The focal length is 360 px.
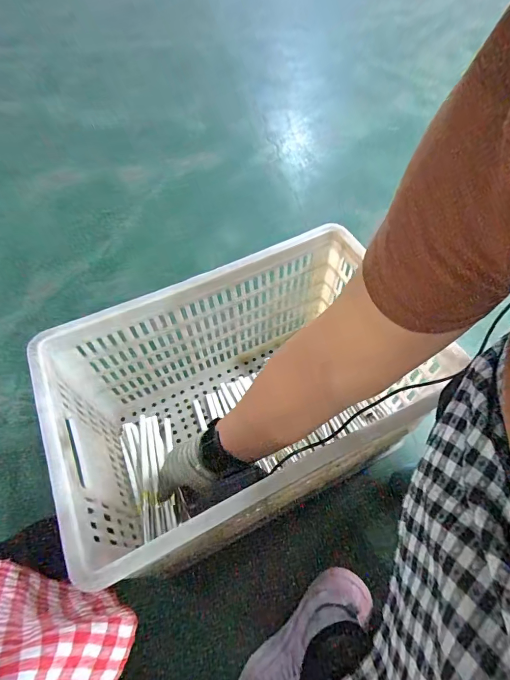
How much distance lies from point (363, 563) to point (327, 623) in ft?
0.42

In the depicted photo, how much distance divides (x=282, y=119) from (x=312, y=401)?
3.725 ft

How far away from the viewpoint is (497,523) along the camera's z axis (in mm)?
236

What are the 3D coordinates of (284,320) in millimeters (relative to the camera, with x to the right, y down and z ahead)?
(56, -37, 692)

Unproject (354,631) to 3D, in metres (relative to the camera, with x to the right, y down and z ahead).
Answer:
(0.116, 0.337, 0.422)

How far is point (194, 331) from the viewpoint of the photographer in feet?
1.91

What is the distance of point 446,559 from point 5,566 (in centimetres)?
44.7

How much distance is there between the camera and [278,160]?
3.662 feet

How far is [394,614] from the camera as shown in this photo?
0.30 meters

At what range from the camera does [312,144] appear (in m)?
1.16

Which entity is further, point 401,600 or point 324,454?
point 324,454

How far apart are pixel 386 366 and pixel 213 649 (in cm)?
45.2

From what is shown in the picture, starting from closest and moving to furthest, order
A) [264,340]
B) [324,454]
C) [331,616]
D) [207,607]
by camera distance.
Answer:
1. [324,454]
2. [331,616]
3. [207,607]
4. [264,340]

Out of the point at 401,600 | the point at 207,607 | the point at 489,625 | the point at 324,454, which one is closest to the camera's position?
the point at 489,625

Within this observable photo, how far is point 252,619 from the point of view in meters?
0.51

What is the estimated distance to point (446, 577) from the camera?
245 millimetres

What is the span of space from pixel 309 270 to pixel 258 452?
0.32 meters

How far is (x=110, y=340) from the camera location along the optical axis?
1.670 feet

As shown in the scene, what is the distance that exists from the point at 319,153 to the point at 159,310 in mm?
964

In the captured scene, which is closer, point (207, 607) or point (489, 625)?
point (489, 625)

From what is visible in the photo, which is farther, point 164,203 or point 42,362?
point 164,203

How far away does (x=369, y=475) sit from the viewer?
606 mm

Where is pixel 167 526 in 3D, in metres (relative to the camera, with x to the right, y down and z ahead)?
(-0.125, 0.267, 0.521)
